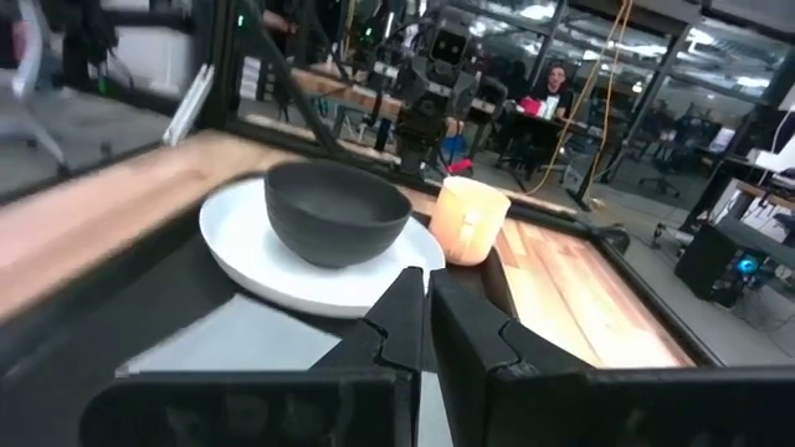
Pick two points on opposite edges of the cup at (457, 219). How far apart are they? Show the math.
True size ≈ 8.1 cm
Edges: (434, 211), (497, 234)
Size in pixels = √((497 − 434)² + (234 − 211)²) = 67 px
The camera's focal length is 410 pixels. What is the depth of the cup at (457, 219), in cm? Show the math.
Depth = focal length × true size / size in pixels = 410 × 8.1 / 67 = 49.6 cm
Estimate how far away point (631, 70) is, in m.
4.219
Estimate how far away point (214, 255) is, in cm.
35.7
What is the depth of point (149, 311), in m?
0.302
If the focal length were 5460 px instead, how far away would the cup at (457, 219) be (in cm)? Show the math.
Depth = focal length × true size / size in pixels = 5460 × 8.1 / 67 = 660.1 cm
